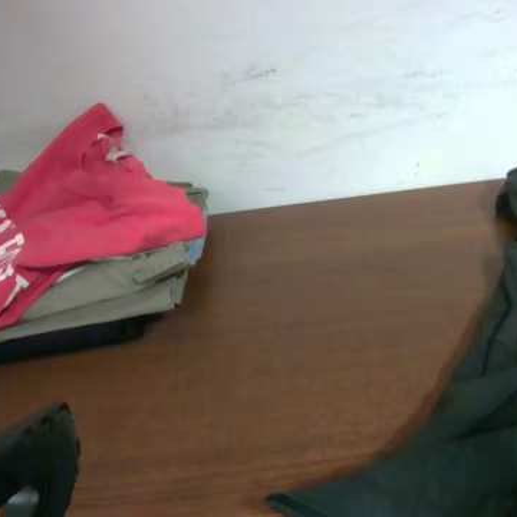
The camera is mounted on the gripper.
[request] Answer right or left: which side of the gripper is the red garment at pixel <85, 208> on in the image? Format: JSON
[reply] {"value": "left"}
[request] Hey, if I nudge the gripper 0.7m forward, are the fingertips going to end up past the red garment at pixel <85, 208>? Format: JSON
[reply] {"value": true}
